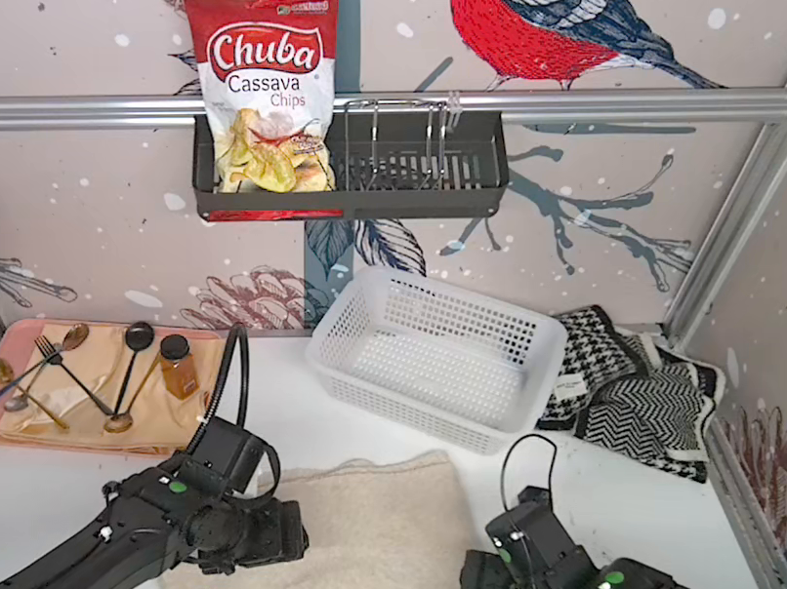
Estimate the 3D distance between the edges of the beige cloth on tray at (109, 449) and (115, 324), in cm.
23.9
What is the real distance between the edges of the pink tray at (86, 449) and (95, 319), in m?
0.247
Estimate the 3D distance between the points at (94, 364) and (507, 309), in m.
0.685
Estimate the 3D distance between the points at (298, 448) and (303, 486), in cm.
8.3
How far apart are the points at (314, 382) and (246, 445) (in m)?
0.458
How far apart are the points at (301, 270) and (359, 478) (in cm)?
39.2
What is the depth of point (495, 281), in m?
1.217
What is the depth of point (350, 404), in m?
1.105
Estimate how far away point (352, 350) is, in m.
1.180
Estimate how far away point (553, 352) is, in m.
1.079
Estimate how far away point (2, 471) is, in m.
1.069
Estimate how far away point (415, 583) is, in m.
0.920
